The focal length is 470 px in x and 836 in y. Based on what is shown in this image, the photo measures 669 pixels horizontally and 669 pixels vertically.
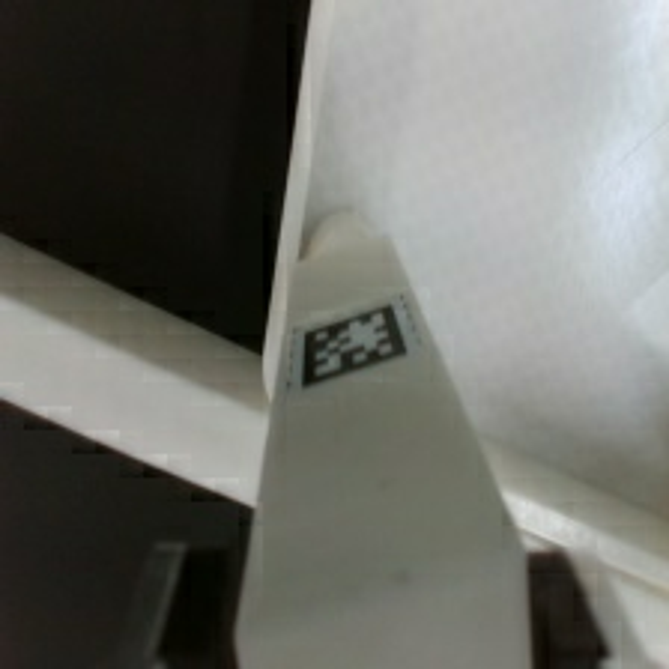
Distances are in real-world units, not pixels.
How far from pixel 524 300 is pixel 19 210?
192 millimetres

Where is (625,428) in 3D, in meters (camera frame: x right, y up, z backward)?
(0.118, -0.023, -0.196)

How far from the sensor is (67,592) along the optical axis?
20.2 cm

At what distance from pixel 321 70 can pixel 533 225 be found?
0.295 ft

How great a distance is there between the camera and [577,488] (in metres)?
0.19

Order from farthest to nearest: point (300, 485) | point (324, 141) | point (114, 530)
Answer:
point (114, 530) → point (324, 141) → point (300, 485)

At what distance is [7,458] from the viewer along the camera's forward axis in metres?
0.19

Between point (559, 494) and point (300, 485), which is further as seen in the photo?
point (559, 494)

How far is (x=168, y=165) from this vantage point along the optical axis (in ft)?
0.57

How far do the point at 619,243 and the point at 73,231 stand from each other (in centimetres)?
20.7

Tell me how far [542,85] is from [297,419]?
0.14 m

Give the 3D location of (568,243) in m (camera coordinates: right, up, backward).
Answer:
(0.088, 0.019, -0.182)

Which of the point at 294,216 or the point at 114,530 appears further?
the point at 114,530

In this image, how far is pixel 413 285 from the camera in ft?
0.60

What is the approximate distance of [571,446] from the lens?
19.6 centimetres

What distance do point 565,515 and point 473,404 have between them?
40 millimetres

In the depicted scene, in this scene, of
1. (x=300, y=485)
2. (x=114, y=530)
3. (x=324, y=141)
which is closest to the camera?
(x=300, y=485)

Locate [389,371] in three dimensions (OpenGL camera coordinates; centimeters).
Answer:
(0.9, -0.4, -8.6)

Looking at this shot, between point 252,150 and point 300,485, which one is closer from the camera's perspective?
point 300,485

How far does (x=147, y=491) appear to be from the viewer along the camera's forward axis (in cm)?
19.5

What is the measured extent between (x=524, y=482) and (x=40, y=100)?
0.19 m

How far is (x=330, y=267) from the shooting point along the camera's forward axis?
0.469 feet

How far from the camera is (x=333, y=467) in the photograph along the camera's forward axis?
0.224 feet
